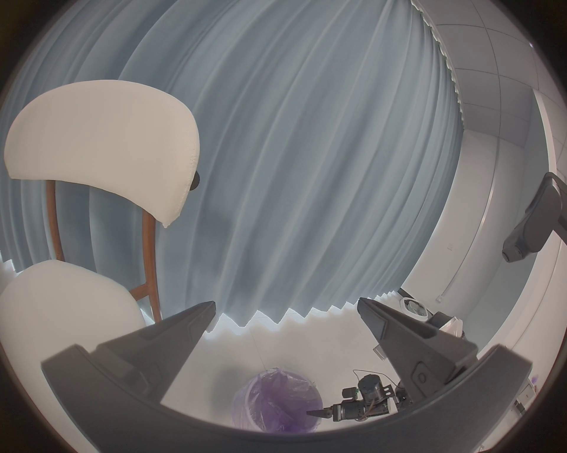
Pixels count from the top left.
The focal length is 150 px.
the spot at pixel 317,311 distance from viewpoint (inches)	40.2
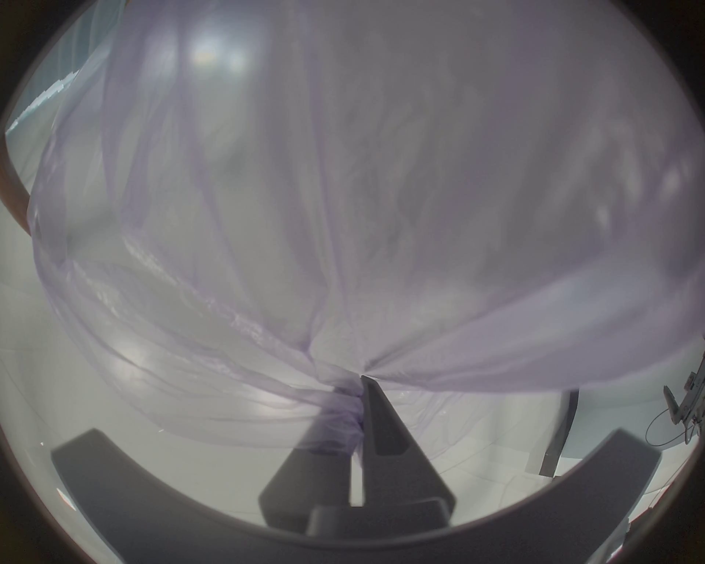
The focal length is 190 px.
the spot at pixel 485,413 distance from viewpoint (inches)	11.0
